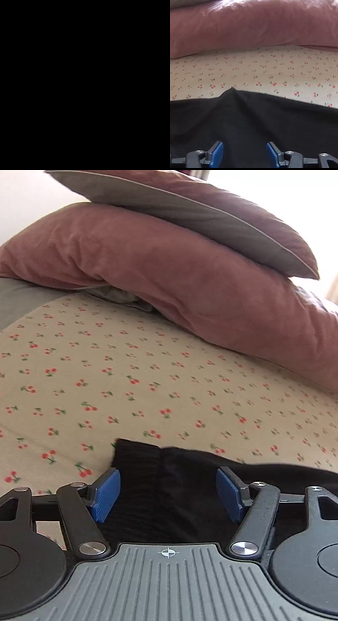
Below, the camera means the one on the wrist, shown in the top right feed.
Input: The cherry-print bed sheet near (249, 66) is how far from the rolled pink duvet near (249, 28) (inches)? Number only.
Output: 5.9
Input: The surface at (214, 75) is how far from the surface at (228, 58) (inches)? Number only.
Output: 3.6
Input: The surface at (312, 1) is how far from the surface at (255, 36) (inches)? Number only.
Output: 9.5
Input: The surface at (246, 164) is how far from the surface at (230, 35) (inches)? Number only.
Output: 15.7
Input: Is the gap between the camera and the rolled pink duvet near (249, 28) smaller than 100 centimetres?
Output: Yes
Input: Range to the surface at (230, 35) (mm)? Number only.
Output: 482
